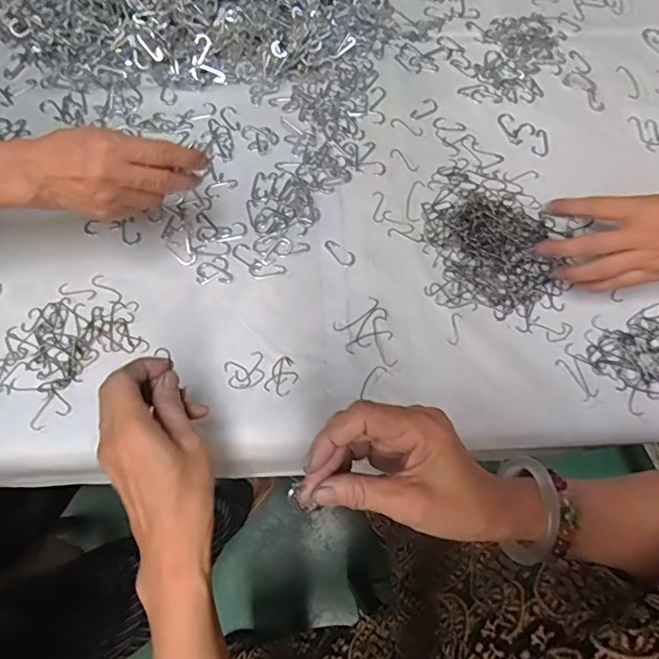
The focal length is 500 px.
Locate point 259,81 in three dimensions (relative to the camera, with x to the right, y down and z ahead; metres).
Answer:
(-0.080, -0.285, 0.572)

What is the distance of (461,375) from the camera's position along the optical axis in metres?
0.47

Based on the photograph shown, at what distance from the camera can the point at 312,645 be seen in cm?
57.1

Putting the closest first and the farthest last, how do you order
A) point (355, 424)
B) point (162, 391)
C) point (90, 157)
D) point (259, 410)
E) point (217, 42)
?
point (355, 424) → point (162, 391) → point (90, 157) → point (259, 410) → point (217, 42)

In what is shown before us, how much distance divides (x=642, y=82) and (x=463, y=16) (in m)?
0.22

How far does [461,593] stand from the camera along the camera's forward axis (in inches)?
17.14

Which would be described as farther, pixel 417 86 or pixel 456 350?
pixel 417 86

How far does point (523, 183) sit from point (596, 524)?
36.5 cm

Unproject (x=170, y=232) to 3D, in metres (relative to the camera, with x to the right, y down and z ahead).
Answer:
(-0.165, -0.100, 0.515)

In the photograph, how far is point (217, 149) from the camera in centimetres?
54.9

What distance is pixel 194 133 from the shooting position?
21.92 inches

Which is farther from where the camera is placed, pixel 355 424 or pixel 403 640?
pixel 403 640

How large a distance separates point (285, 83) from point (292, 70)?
1.7 cm

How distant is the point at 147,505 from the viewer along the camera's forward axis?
0.954 ft

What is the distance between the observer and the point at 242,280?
19.64 inches

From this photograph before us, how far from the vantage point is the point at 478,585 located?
428 millimetres

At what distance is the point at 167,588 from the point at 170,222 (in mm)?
356

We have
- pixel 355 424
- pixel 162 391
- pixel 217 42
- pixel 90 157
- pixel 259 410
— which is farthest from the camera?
pixel 217 42

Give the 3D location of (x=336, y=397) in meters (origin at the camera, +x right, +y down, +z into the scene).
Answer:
(0.007, 0.064, 0.464)

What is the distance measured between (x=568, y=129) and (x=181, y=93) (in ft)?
1.44

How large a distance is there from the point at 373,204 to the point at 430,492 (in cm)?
34.1

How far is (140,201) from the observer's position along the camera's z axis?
1.305ft

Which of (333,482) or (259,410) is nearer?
(333,482)
